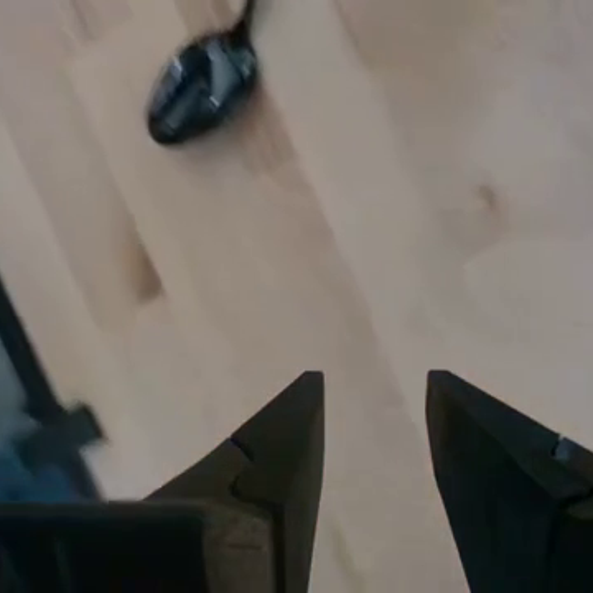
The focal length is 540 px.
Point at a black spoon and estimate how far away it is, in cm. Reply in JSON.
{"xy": [208, 81], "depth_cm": 24.1}
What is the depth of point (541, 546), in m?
0.062
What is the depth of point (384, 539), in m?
0.275
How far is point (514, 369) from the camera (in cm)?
24.8
